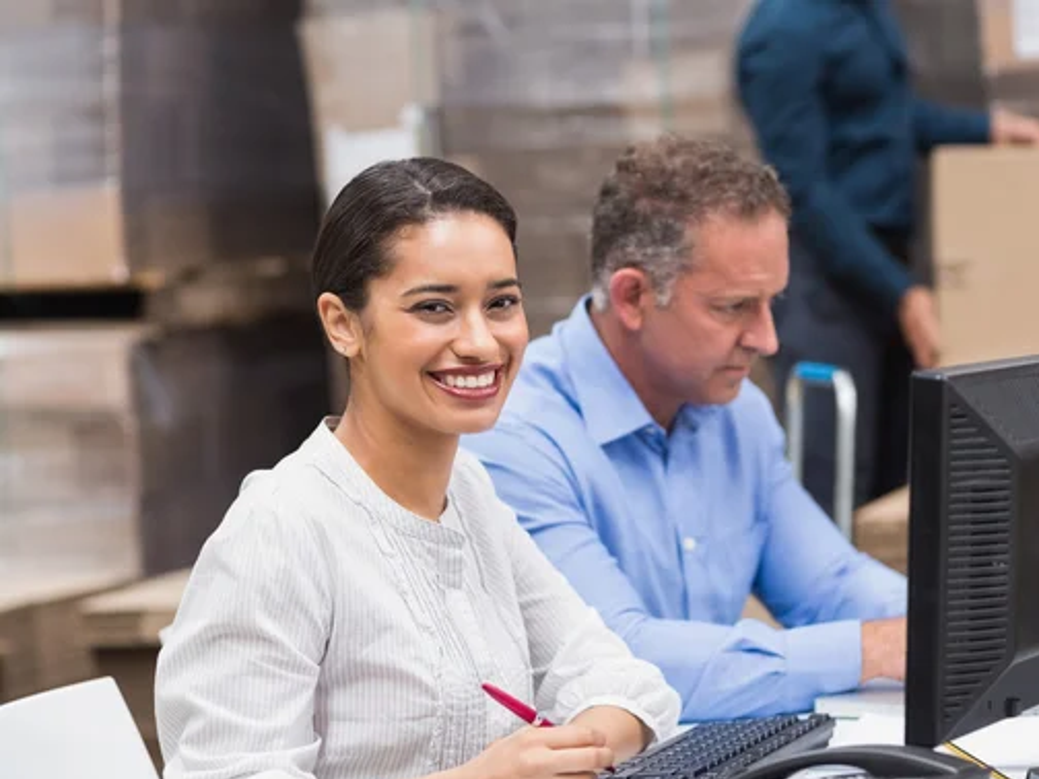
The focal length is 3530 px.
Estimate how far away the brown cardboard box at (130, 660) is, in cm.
646.8
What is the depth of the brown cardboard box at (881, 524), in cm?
617.6
